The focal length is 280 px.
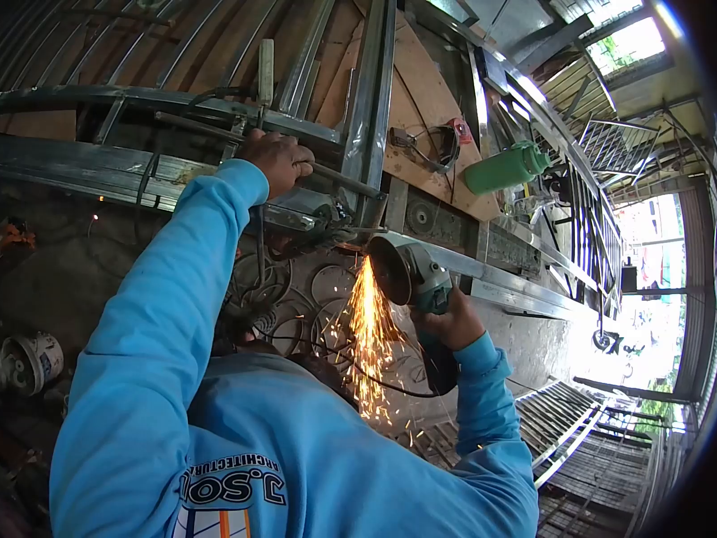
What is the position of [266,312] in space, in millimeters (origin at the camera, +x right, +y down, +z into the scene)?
(-387, 189, 1116)

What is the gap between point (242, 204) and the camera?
0.279 metres

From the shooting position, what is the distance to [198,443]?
171 millimetres

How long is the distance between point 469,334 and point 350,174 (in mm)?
306

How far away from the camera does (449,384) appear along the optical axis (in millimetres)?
402

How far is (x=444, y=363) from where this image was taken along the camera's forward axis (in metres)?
0.396

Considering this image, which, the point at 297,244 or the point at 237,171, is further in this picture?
the point at 297,244

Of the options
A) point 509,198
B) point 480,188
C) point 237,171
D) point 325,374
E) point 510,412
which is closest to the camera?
point 237,171

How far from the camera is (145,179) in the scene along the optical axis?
27.5cm

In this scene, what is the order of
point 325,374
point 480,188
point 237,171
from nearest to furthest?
1. point 237,171
2. point 325,374
3. point 480,188

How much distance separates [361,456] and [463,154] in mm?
731

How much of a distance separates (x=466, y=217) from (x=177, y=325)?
768 mm

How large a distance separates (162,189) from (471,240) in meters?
0.775

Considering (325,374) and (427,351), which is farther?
(325,374)

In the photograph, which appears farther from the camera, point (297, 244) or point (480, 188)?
point (480, 188)

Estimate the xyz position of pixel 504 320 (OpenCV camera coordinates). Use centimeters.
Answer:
(107.9, 37.7, 180.4)

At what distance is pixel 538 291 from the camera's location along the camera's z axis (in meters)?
0.850

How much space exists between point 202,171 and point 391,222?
0.397 m

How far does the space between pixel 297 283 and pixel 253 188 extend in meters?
0.956

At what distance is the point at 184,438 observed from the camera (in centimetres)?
14.9

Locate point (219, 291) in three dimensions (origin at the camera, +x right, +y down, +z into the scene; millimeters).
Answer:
(-148, 25, 268)

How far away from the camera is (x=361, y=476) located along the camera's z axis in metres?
0.192

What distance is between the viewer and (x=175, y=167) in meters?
0.310
